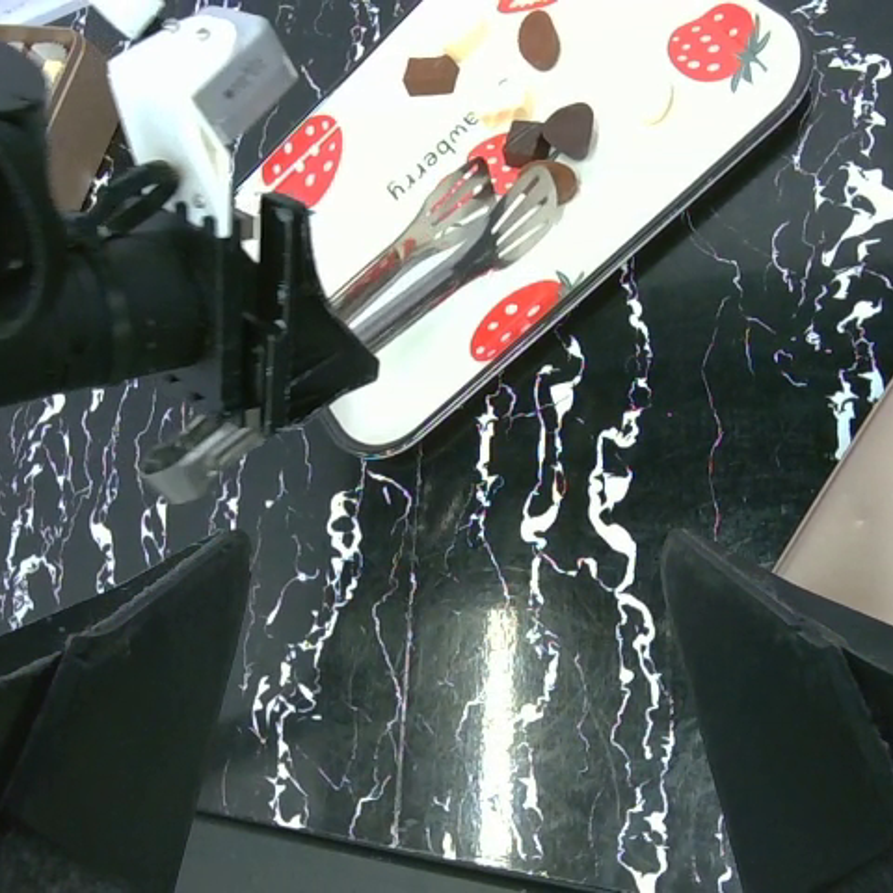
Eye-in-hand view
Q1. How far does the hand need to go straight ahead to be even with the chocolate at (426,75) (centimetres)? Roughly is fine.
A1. 44 cm

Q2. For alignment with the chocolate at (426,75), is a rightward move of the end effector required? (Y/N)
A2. N

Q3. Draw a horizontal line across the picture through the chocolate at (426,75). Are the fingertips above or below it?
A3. below

